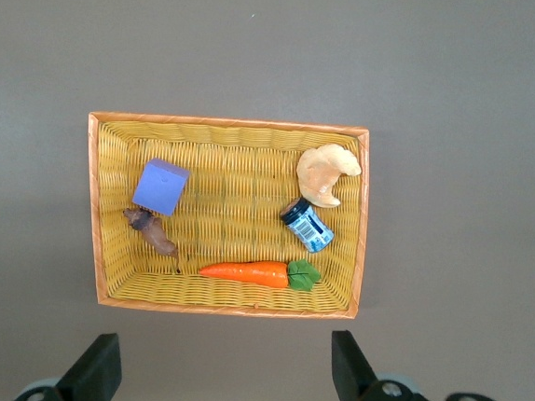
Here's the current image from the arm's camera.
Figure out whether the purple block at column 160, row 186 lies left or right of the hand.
left

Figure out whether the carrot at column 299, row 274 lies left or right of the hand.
right

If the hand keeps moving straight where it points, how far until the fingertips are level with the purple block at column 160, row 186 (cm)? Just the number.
35.4

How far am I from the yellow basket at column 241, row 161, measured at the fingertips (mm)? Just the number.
423

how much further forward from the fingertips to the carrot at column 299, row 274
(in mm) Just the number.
386

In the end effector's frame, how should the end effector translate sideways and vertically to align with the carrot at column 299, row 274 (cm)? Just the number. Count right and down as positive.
9.0, 9.2

